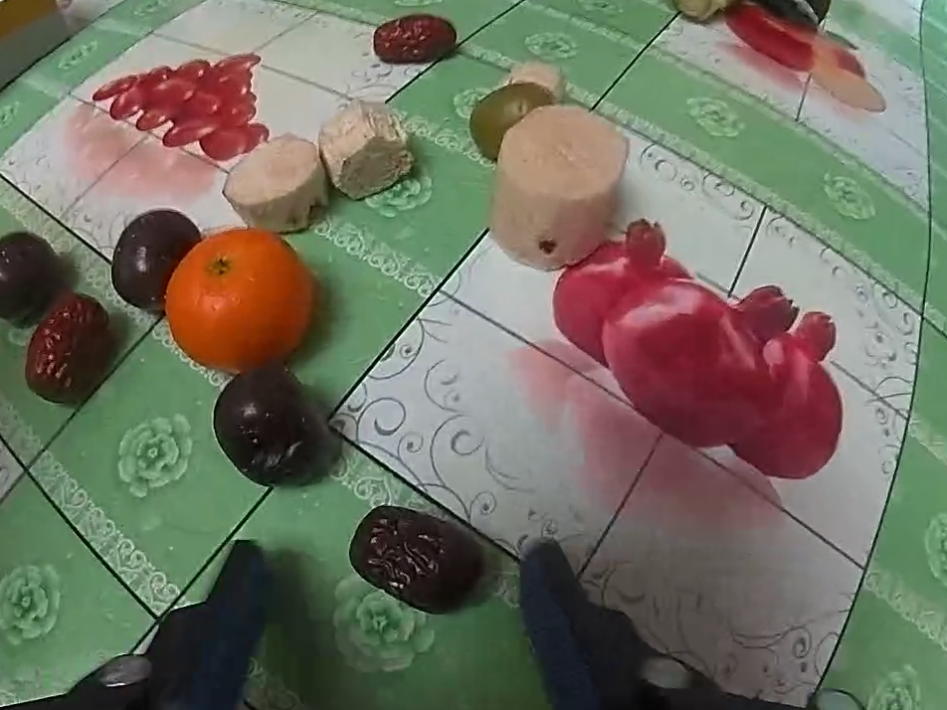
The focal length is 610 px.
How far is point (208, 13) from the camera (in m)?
0.23
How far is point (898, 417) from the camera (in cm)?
12.8
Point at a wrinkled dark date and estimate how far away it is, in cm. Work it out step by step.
Pixel: (418, 557)
Endpoints: (357, 527), (474, 585)
Size in the image = √((474 - 357)² + (585 - 527)²) = 131 px
Physical size ≈ 2.5 cm
Distance = focal length × physical size / size in the image = 610 × 2.5 / 131 = 11.6 cm
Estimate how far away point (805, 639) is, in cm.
10.9
